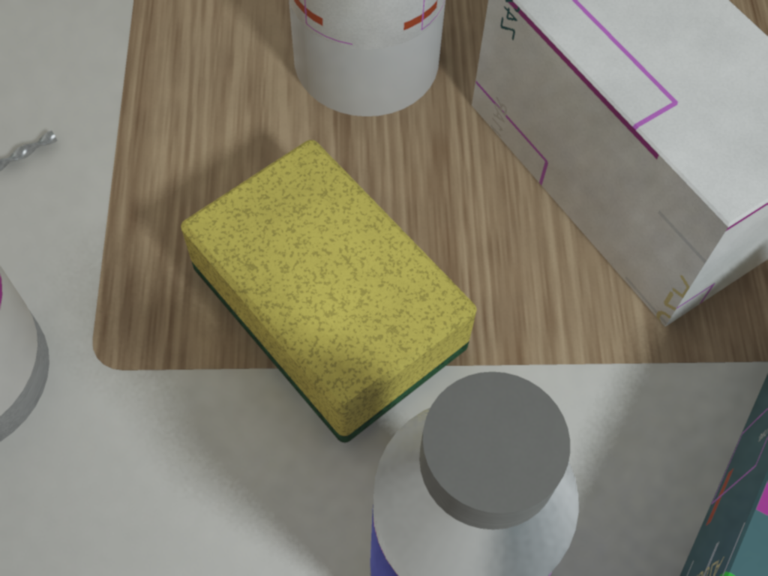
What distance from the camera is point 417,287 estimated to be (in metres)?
0.33

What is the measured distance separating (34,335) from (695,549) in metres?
0.23

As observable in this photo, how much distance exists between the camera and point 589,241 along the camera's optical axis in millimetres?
376

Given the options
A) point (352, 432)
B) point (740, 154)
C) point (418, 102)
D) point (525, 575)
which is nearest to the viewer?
point (525, 575)

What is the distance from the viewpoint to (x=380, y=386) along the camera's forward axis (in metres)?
0.32

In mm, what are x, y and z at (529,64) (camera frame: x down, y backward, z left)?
(-78, -349, -51)

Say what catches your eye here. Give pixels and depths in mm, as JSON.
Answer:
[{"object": "bottle", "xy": [476, 484], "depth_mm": 198}]

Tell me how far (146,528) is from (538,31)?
20.8 cm

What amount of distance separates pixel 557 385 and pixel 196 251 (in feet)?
0.44

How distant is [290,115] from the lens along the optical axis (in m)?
0.40

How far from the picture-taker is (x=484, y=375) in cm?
20.9

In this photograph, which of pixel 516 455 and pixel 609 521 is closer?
pixel 516 455

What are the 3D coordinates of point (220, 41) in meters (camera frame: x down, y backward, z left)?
(-0.103, -0.417, 0.068)

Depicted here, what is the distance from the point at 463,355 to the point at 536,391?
0.15 metres

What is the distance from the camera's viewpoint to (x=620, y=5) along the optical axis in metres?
0.34

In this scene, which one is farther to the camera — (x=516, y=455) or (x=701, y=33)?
(x=701, y=33)

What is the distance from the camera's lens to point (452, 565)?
0.22 m

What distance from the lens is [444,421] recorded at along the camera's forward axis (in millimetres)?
204
